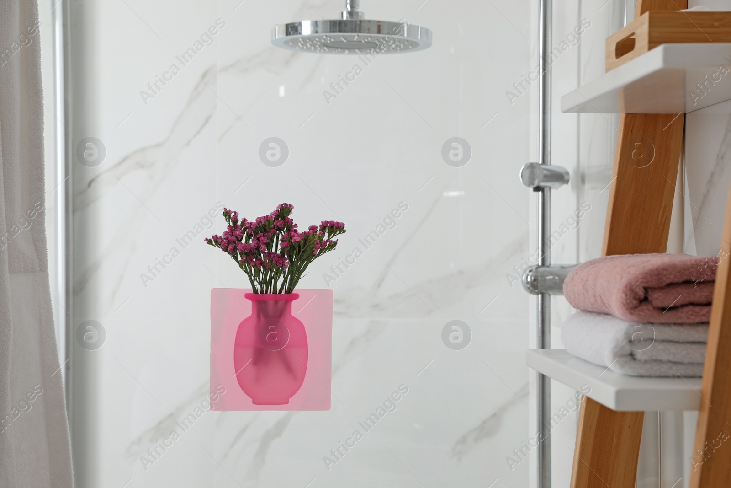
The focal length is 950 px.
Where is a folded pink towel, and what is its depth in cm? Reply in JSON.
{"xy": [645, 287], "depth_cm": 140.0}
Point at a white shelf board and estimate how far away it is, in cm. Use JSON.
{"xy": [616, 384], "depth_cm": 136.8}
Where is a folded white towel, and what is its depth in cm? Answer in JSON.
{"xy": [637, 345], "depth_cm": 141.7}
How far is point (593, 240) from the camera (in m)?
2.07
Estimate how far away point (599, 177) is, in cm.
205.5
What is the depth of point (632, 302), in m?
1.39
